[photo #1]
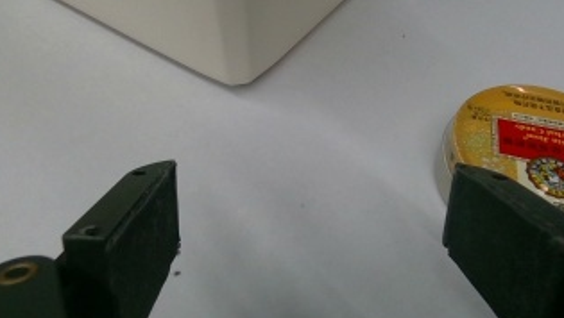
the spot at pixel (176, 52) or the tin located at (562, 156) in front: the tin located at (562, 156)
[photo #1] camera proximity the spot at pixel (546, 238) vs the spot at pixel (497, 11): the spot at pixel (546, 238)
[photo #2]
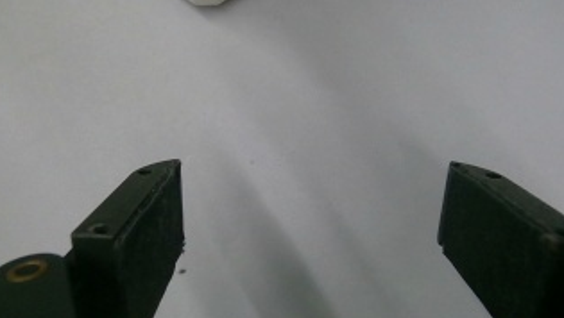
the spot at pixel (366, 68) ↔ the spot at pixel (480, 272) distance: 9.6 cm
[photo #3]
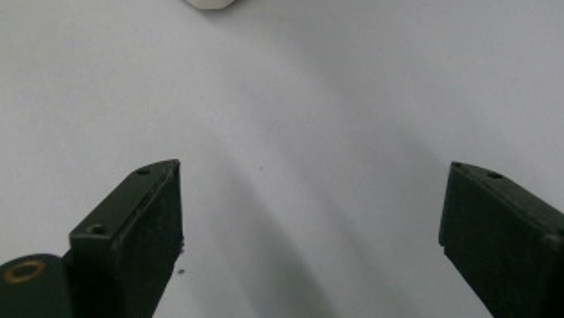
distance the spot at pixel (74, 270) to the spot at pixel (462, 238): 8.2 cm
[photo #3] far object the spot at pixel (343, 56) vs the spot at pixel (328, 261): the spot at pixel (343, 56)
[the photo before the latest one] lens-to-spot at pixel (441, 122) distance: 15.2 cm
